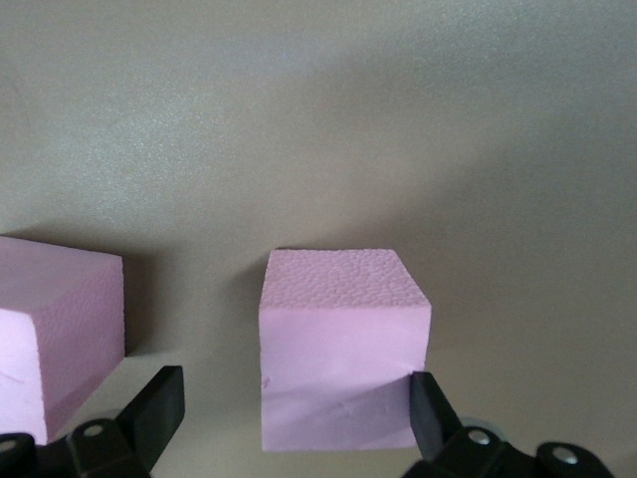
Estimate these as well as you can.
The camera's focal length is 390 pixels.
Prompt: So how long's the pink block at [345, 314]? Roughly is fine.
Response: 8 centimeters.

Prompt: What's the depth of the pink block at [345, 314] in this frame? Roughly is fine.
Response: 13 centimeters.

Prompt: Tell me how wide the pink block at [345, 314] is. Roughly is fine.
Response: 6 centimeters.

